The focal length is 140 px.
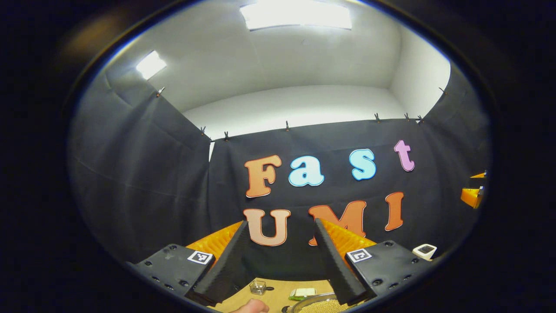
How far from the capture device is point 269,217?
0.747 metres

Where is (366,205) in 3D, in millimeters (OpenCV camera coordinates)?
(502, 304, 612)

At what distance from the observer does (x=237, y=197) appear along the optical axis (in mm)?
863

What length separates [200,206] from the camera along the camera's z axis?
767 mm

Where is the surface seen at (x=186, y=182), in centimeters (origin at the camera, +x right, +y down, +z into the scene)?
(-58.8, 18.2, 72.8)

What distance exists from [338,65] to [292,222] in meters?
2.126

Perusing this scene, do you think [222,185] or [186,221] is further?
[222,185]

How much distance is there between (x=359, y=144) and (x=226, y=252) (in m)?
0.966

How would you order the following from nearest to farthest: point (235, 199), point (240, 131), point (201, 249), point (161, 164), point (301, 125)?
point (201, 249), point (161, 164), point (235, 199), point (301, 125), point (240, 131)

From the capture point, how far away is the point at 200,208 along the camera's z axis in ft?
2.493

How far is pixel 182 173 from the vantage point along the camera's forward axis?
71.8 cm

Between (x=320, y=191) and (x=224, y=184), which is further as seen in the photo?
(x=224, y=184)

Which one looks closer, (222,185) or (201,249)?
(201,249)

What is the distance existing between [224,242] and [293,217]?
2.307 feet

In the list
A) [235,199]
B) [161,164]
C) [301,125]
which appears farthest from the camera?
[301,125]

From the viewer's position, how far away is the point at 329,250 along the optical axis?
75 millimetres

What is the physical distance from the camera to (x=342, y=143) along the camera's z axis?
2.806 ft

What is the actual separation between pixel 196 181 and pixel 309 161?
31.14 inches

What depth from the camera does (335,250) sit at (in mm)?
72

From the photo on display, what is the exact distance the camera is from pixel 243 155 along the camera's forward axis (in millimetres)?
1031

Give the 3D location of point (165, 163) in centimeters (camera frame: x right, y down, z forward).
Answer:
(-64.8, 3.9, 59.5)

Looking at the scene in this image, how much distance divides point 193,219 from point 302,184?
72.2cm

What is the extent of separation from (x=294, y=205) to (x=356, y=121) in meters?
0.844
